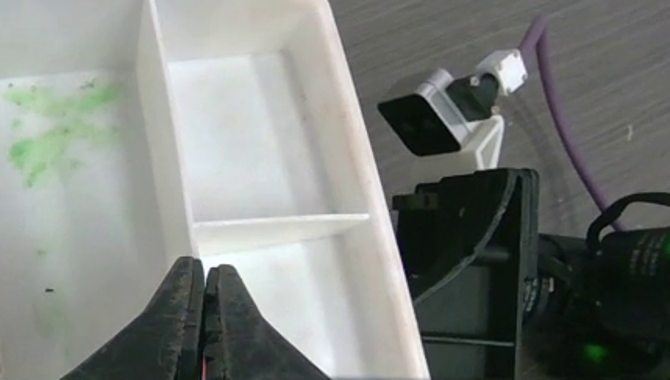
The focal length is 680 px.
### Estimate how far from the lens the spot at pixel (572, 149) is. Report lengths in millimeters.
Approximately 528 millimetres.

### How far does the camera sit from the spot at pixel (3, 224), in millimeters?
The camera is 176 millimetres from the spot at pixel (3, 224).

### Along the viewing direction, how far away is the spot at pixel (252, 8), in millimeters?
It's about 191 millimetres away.

